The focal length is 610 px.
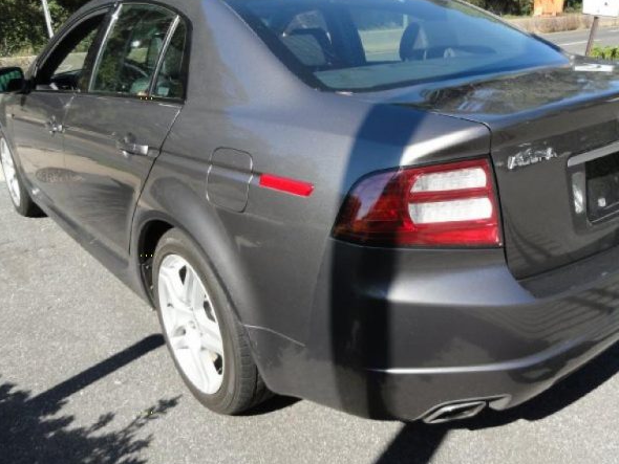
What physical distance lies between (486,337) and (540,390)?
328 mm

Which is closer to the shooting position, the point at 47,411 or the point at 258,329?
the point at 258,329

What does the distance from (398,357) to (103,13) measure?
245 cm

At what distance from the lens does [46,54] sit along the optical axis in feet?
12.2

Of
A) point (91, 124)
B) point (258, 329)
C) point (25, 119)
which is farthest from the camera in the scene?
point (25, 119)

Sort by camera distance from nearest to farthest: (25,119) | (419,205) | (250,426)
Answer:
(419,205), (250,426), (25,119)

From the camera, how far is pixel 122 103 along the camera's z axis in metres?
2.77

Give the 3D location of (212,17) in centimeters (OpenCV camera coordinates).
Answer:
(-38, -84, 236)

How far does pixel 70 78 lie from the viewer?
3995mm

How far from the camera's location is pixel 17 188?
4849mm

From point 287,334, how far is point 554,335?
808 millimetres

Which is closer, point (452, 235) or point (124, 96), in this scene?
point (452, 235)

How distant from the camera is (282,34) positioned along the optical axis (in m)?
2.25

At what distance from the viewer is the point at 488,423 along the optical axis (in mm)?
2353

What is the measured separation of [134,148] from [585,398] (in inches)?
83.6

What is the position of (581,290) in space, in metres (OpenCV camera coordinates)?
(0.84, 0.18, 1.82)

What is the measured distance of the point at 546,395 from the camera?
2.48 m

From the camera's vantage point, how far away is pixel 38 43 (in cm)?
2718

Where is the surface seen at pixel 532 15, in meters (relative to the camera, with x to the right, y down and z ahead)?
(20.21, -19.68, 52.87)

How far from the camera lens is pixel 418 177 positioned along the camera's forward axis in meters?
1.62

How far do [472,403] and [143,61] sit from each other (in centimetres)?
202

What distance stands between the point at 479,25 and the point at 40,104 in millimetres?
2573

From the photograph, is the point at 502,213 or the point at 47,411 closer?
the point at 502,213
